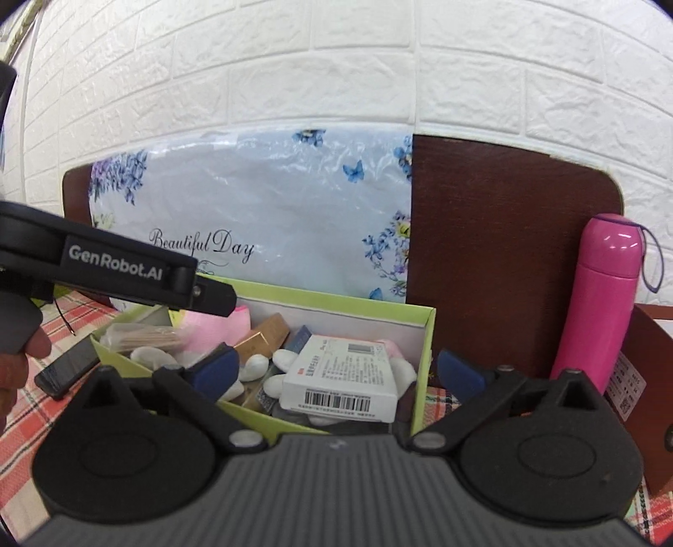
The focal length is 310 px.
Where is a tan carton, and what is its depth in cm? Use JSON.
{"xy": [265, 337], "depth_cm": 26.8}
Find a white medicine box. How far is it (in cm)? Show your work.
Position in the image: (341, 373)
Opposite edges: (286, 372), (396, 385)
Span in the image = √((396 - 286)² + (385 - 372)²) = 111 px
Physical span ≈ 6.7 cm
Distance from the camera = focal length · physical span / span in the image = 310 · 6.7 / 111 = 18.7 cm
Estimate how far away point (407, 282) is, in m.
0.283
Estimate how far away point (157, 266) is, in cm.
9.2
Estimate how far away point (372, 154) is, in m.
0.255
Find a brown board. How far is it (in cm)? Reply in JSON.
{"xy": [505, 236], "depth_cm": 24.3}
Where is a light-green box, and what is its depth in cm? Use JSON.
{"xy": [426, 337], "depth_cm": 24.3}
